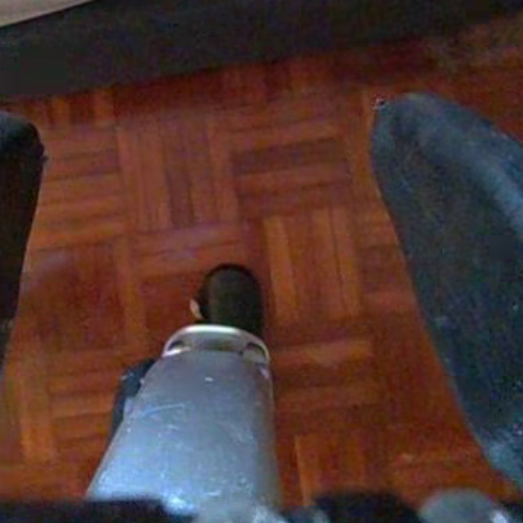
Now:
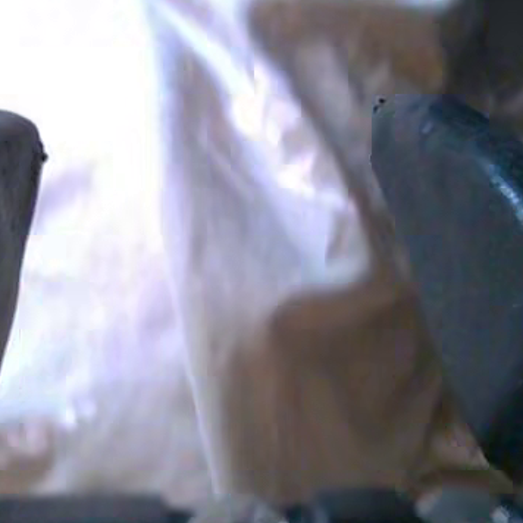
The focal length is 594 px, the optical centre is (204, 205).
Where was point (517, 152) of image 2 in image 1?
on the gripper
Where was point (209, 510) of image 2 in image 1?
on the gripper
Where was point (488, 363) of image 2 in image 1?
on the gripper
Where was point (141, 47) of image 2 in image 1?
out of view
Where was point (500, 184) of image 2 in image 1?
on the gripper
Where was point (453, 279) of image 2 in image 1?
on the gripper
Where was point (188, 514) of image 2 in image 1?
on the gripper
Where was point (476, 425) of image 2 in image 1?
on the gripper
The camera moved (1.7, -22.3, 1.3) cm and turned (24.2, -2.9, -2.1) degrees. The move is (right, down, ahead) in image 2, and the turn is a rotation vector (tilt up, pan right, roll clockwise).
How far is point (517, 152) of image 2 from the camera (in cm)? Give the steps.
Match in image 1: it moves with the camera, so can't triangulate
Depth ≈ 6.9 cm
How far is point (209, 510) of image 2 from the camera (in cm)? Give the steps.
Match in image 1: it moves with the camera, so can't triangulate
Depth ≈ 4.5 cm
